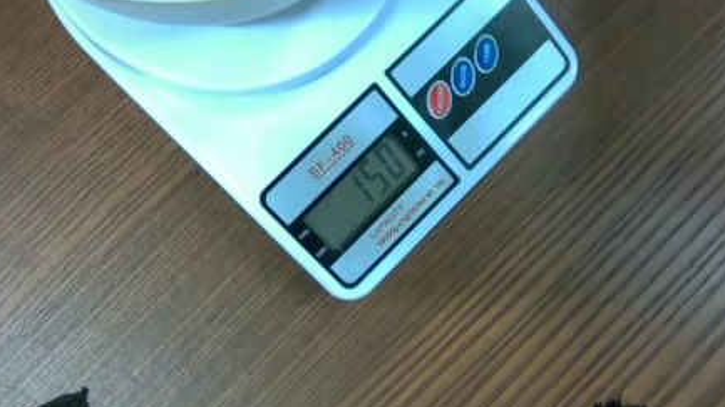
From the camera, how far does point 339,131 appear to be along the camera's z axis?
22.3 cm

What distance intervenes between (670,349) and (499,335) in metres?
0.091

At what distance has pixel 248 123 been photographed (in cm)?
21.6

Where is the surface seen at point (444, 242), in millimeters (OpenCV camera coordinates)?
(38, 18, 252)

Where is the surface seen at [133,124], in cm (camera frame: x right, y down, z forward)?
(-9.8, -3.3, 23.4)

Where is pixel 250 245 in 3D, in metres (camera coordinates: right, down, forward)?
(-0.049, 0.019, 0.239)

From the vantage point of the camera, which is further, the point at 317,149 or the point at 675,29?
the point at 675,29

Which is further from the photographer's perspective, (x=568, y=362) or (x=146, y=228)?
(x=568, y=362)

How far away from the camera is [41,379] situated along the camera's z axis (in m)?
0.225

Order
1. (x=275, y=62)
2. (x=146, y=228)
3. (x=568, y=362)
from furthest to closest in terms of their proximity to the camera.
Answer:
(x=568, y=362) > (x=146, y=228) > (x=275, y=62)

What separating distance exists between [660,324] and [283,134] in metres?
0.205

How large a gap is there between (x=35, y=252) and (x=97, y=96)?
0.071 m

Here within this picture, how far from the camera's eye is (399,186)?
0.230 metres

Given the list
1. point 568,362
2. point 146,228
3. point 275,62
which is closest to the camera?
point 275,62

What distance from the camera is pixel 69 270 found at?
228 mm

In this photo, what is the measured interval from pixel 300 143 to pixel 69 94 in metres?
0.102

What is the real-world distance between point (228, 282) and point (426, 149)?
10.3 centimetres

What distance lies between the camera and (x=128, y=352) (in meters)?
0.230

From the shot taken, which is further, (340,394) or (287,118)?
(340,394)

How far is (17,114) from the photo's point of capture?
0.227 metres

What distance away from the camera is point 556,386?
25.8cm

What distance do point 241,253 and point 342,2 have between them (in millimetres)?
112

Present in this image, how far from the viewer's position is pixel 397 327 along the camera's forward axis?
0.813 feet
